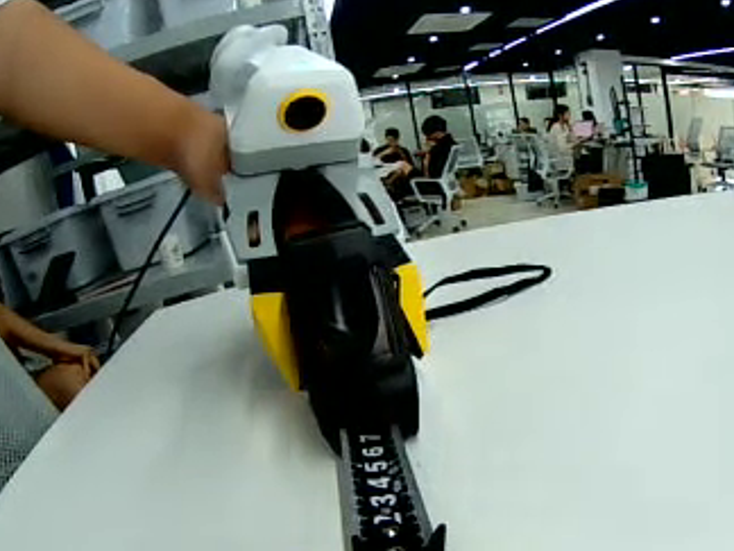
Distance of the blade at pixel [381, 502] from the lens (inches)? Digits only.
5.3
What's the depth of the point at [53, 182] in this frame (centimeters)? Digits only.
213.7
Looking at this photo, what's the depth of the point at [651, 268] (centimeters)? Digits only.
33.2
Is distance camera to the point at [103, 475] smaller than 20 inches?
yes
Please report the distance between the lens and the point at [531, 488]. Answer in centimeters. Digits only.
13.9
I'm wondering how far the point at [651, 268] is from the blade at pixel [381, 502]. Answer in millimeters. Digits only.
305
